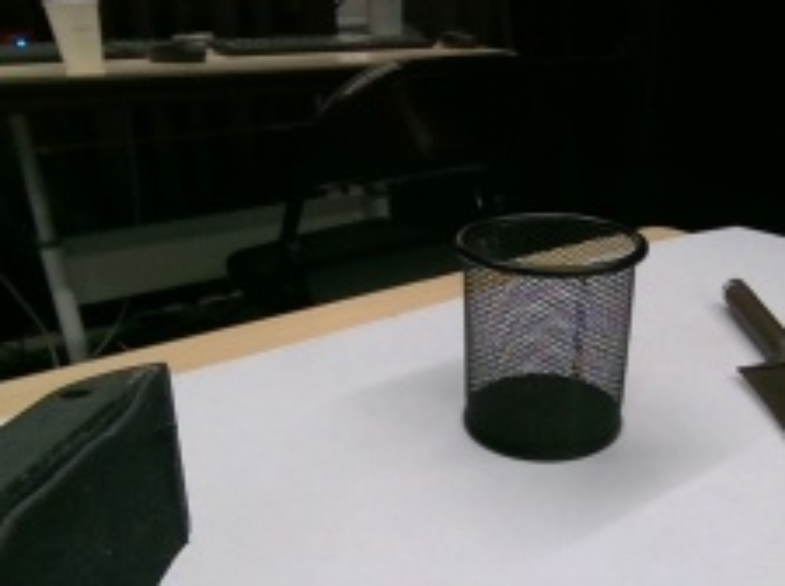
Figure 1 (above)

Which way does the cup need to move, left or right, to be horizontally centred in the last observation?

left

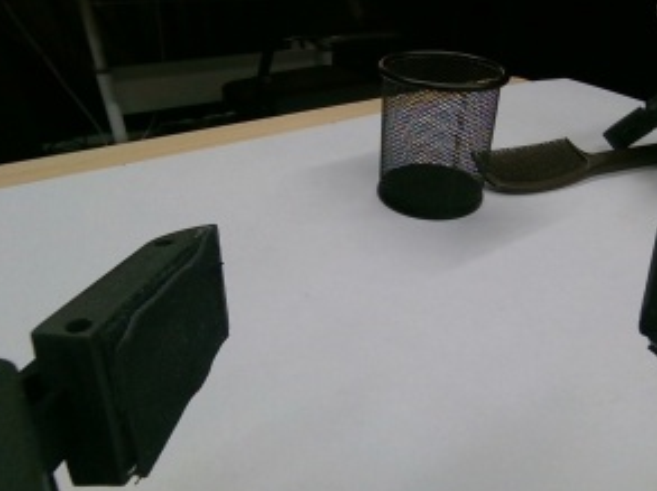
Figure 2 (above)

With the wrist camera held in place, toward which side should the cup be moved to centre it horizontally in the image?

left

